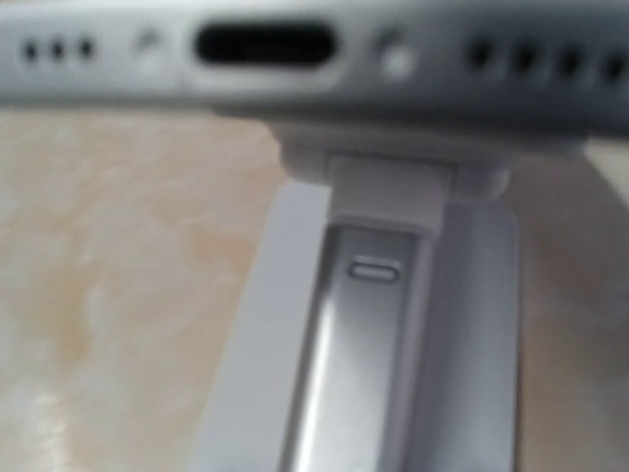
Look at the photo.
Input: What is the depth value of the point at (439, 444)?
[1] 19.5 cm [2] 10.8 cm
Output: 2
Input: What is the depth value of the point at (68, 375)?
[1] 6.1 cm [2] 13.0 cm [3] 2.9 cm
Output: 2
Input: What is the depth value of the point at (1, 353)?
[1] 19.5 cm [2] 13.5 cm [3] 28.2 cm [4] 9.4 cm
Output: 2
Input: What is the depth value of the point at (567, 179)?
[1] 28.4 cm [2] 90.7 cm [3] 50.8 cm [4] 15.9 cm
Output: 4
